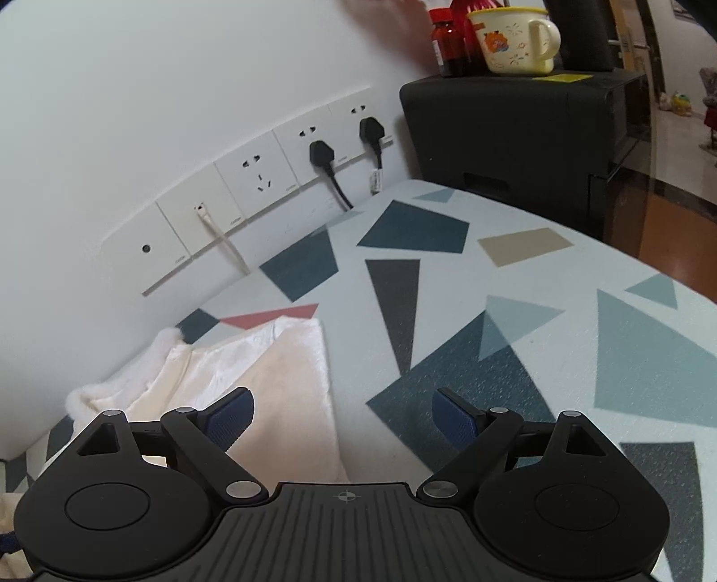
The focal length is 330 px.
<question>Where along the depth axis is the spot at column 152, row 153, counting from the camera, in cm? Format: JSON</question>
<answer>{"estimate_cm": 31.3}</answer>
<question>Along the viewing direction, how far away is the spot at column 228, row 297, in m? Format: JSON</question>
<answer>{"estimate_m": 0.402}</answer>
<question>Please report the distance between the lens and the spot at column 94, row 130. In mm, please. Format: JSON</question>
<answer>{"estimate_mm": 262}</answer>
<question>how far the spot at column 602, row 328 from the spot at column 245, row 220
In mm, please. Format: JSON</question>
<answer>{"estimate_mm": 401}</answer>
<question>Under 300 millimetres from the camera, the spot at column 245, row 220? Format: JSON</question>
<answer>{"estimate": false}</answer>
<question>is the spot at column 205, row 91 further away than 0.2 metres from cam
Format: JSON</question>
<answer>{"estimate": true}</answer>
